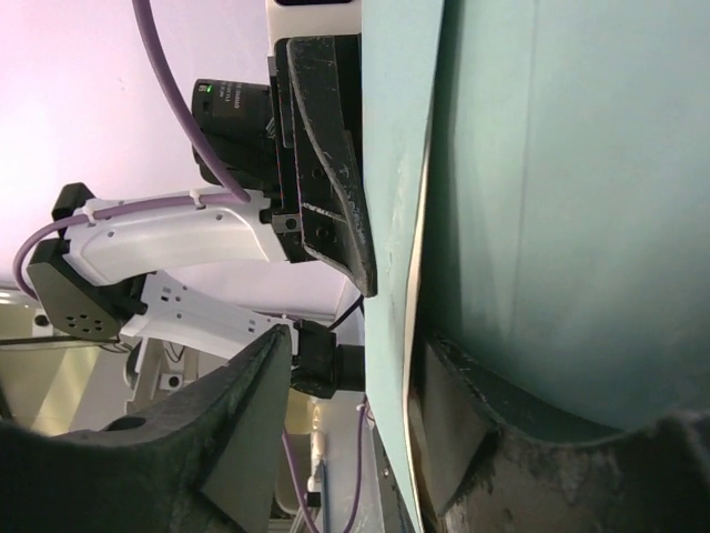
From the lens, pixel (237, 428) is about 0.081 m away.
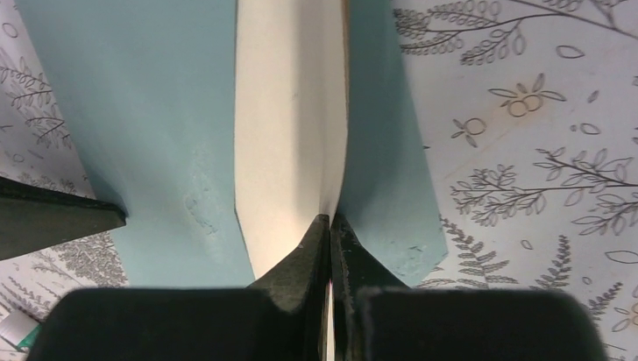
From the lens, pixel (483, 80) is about 0.105 m away.
